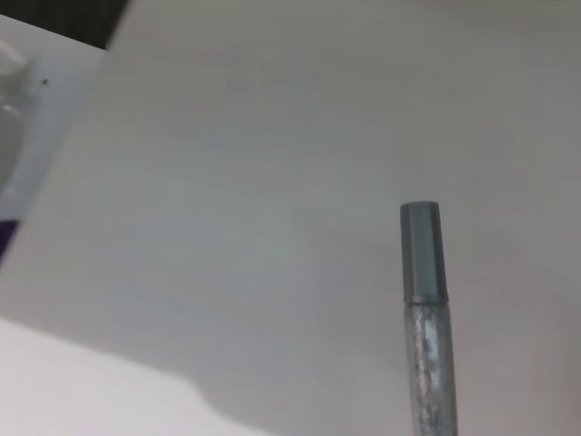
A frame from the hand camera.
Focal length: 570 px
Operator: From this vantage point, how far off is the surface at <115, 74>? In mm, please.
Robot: 252
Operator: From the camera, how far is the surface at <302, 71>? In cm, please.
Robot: 26.4
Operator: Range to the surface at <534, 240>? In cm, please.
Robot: 26.8
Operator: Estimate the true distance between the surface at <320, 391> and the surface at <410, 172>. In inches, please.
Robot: 4.2
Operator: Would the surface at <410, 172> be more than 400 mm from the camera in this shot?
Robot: no
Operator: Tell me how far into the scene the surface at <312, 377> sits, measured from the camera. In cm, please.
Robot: 24.3
